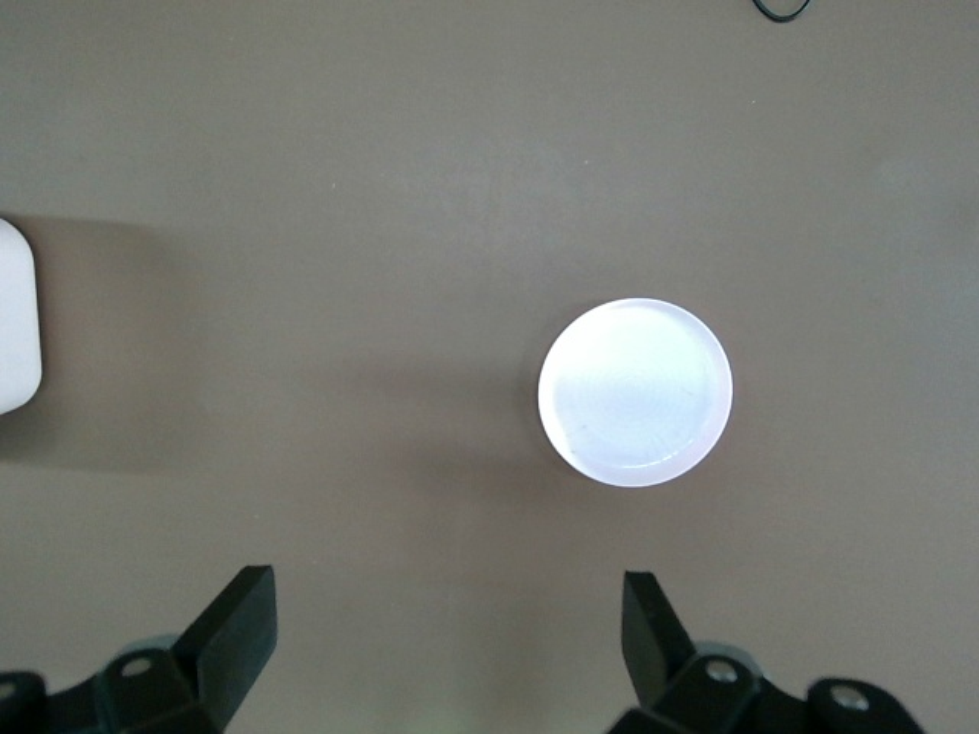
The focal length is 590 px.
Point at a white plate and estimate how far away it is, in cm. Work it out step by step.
Location: (634, 390)
Edges: (539, 392), (731, 392)
Size in the image = 731 − 539 = 192 px
Actual size ≈ 18.4 cm
Depth = focal length × actual size ÷ size in the image = 590 × 18.4 ÷ 192 = 56.5 cm
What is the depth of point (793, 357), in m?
0.573
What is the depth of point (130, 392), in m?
0.610
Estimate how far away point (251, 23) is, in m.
0.546
